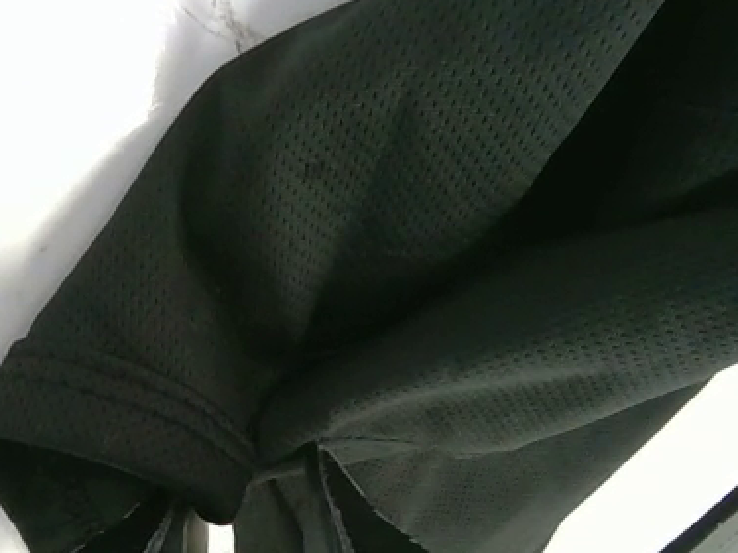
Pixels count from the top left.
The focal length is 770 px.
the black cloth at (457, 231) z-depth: 115 millimetres
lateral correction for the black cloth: right
